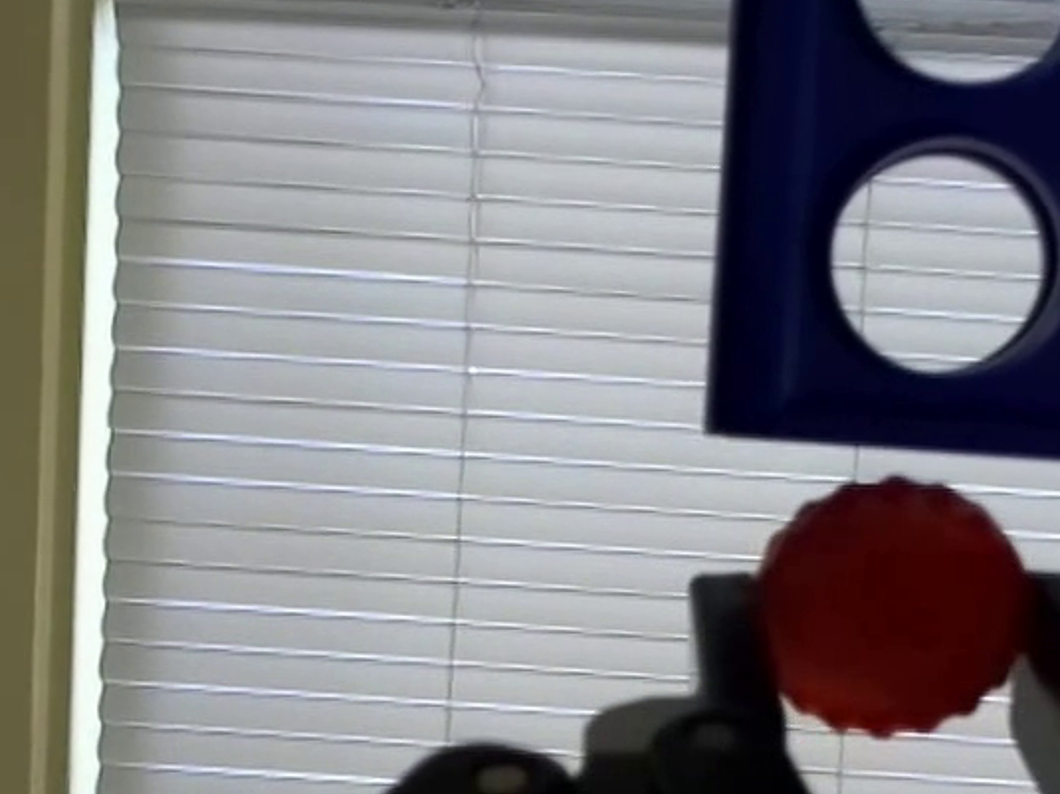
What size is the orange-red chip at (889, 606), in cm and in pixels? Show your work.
Real span ~ 2.9 cm
Endpoints: (766, 625), (1029, 586)
Apparent span = sqrt((1029 - 766)**2 + (625 - 586)**2) = 266 px
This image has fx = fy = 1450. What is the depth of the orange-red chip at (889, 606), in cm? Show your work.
Depth = focal length * real span / apparent span = 1450 * 2.9 / 266 = 15.8 cm
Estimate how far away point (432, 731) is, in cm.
76.5
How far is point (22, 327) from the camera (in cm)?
72.8
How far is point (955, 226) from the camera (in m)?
0.729
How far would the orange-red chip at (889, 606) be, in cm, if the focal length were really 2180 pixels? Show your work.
Depth = focal length * real span / apparent span = 2180 * 2.9 / 266 = 23.8 cm
